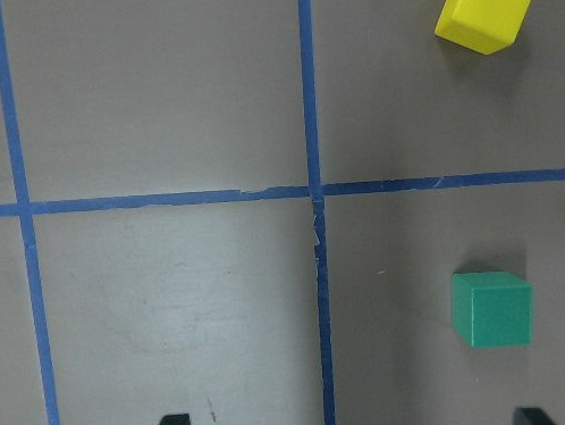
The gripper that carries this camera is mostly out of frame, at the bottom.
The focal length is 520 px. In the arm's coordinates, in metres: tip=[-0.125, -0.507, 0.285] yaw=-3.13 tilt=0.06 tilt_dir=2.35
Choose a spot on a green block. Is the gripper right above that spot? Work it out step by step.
Green block: at (491, 300)
Spot straight below the gripper: (307, 250)
Error right in the picture ≈ 0.142 m
Error up in the picture ≈ -0.035 m
Picture right, in the arm's axes = (cos(yaw), sin(yaw)) = (cos(-3.13), sin(-3.13)) = (-1.000, -0.012)
Picture up, in the arm's axes = (-sin(yaw), cos(yaw)) = (0.012, -1.000)
Move = error right × picture right + error up × picture up = 0.142 × (-1.000, -0.012) + (-0.035) × (0.012, -1.000) = (-0.142, 0.033) m
Goal = tip + move = (-0.125, -0.507) + (-0.142, 0.033) = (-0.267, -0.474) m
Distance to move = √((-0.142)² + 0.033²) = 0.146 m
Lined up (within 0.02 m)? 0.146 ≥ 0.02, so no
